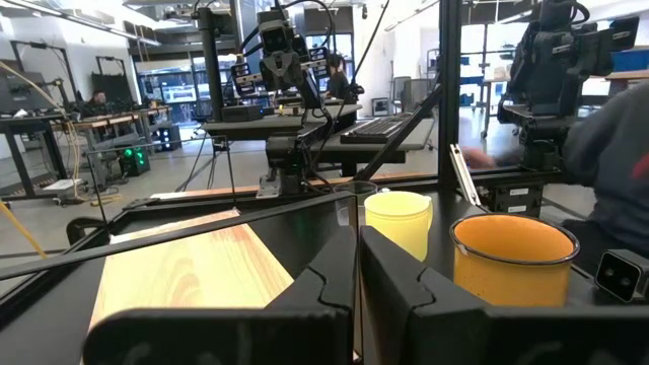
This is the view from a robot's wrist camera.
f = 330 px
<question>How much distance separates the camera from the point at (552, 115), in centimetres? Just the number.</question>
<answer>80.8</answer>
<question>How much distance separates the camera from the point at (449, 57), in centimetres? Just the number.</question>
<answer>71.0</answer>
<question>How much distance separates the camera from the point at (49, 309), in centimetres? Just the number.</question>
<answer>42.5</answer>
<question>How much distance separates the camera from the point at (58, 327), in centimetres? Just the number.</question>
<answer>38.9</answer>
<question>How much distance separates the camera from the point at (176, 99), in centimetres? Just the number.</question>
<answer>519.1</answer>
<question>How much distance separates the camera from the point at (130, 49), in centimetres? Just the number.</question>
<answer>516.0</answer>
